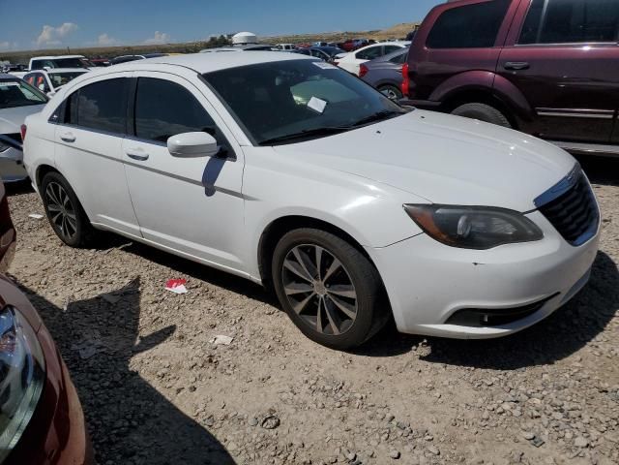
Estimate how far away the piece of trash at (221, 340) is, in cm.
334.2
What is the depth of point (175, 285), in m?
4.094
